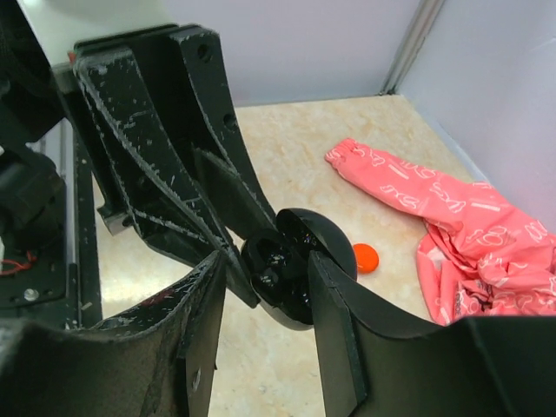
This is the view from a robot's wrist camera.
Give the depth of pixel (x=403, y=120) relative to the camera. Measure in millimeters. 778 mm.
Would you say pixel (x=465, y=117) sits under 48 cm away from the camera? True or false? false
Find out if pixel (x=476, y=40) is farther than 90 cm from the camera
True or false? false
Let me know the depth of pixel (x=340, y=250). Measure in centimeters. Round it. The depth is 14 cm.
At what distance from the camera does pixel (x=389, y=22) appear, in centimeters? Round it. The camera is 74 cm from pixel (x=389, y=22).
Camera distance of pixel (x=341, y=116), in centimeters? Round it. Close to 74 cm.
